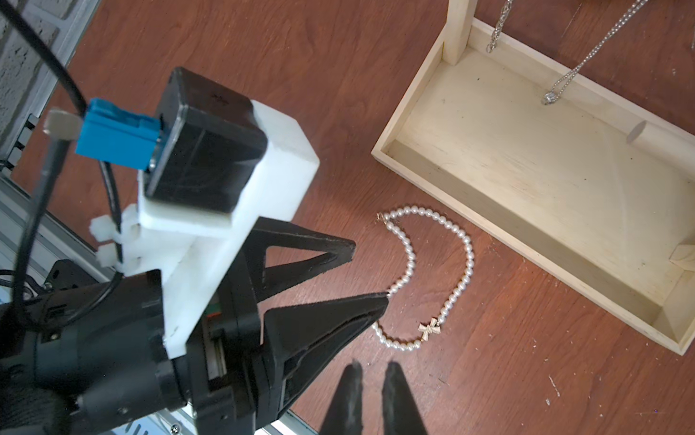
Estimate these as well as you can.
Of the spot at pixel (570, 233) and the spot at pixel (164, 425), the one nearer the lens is the spot at pixel (570, 233).
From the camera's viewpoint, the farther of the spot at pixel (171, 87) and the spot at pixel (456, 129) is the spot at pixel (456, 129).
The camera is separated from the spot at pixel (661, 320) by 11 inches.
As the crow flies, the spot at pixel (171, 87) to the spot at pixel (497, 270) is 12 inches.
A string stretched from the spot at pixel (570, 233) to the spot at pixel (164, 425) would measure 18 inches.
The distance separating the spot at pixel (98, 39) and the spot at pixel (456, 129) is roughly 17 inches.
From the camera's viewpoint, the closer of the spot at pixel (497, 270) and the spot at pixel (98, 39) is the spot at pixel (497, 270).
